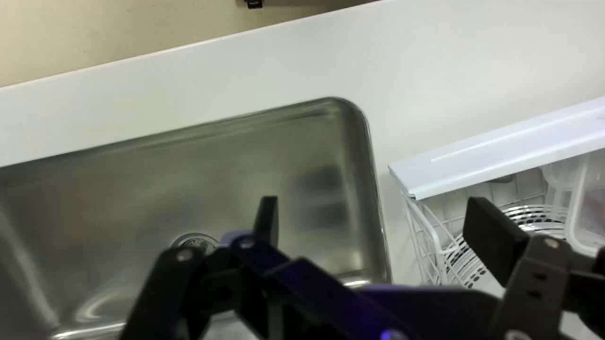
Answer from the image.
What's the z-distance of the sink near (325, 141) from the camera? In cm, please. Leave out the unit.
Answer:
61.4
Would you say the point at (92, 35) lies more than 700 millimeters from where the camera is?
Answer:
yes
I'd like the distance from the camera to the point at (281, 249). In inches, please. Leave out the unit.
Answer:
27.3
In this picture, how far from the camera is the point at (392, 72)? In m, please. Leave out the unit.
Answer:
0.505
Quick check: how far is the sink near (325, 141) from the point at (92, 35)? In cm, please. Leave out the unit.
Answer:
99.8
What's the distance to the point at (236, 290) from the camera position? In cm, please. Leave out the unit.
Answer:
11.5
